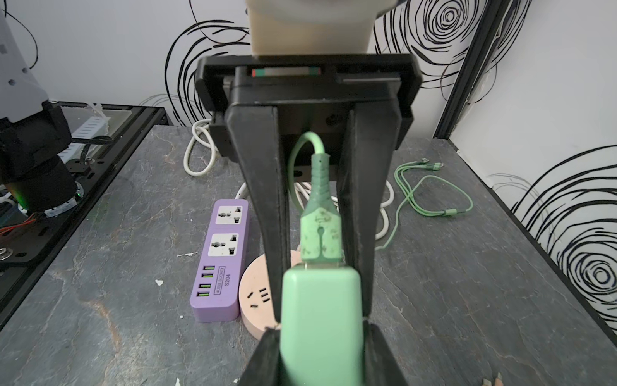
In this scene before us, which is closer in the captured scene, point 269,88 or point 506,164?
point 269,88

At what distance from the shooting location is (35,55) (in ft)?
1.873

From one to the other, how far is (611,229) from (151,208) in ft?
2.252

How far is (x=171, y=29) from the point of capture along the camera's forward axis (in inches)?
21.52

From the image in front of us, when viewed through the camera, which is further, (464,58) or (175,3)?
(464,58)

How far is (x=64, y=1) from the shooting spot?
51.7cm

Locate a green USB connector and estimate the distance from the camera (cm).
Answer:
[321, 236], 9.0 cm

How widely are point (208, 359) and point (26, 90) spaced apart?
0.337 meters

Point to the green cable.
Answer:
(317, 176)

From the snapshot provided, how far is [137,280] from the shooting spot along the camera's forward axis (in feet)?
1.078

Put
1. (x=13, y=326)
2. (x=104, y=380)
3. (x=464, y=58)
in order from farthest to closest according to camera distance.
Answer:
(x=464, y=58), (x=13, y=326), (x=104, y=380)

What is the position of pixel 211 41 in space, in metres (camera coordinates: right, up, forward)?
(-0.208, 0.305, 0.562)

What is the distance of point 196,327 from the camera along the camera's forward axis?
0.295 m

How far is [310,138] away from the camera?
117 millimetres

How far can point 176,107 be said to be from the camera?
2.117 ft

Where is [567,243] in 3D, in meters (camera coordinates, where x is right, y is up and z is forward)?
(0.428, -0.077, 0.412)

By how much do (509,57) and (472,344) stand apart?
56.2 centimetres

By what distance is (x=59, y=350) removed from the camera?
27.1 cm

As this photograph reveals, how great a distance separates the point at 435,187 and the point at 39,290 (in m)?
0.607
